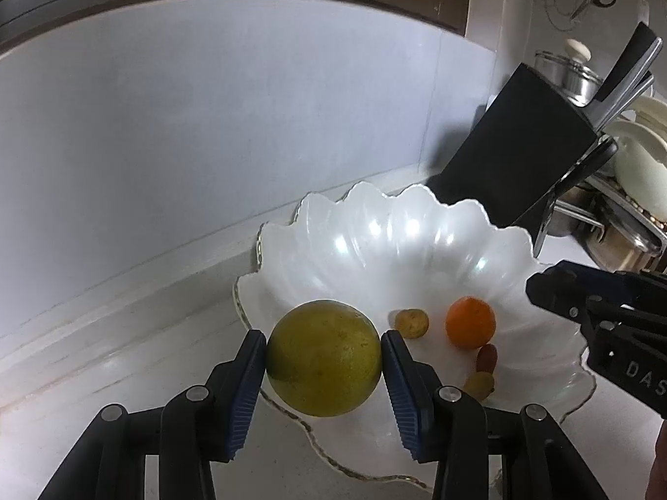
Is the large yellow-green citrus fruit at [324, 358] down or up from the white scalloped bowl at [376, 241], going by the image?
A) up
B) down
B) down
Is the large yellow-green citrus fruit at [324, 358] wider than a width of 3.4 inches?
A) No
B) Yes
A) No
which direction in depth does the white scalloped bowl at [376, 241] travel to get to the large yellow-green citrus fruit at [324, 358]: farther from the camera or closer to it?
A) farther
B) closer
B) closer
